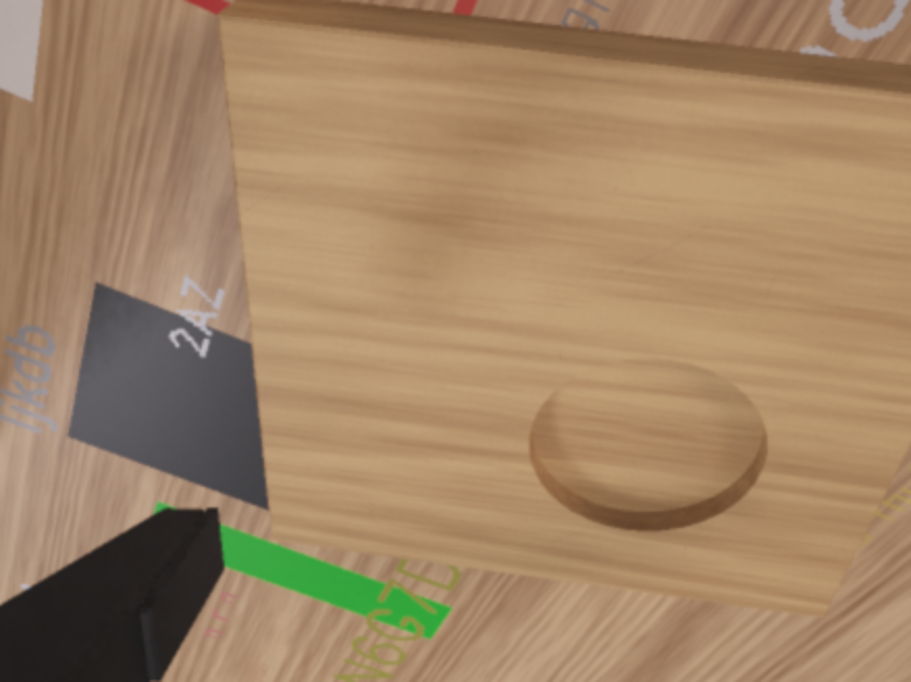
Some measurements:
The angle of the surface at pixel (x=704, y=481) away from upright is 90°.
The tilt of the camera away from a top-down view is 37°.
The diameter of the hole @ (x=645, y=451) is 4.1 cm.
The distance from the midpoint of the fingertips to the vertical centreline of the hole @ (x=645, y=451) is 1.3 cm.
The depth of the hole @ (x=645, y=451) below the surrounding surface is 0.5 cm.
